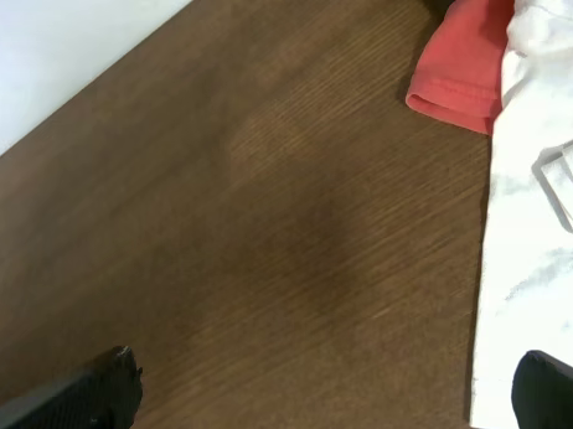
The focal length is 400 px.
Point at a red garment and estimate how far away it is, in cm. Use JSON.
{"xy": [455, 86], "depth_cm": 20.3}
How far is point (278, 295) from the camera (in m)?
0.224
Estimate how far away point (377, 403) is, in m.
0.196
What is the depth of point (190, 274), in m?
0.247
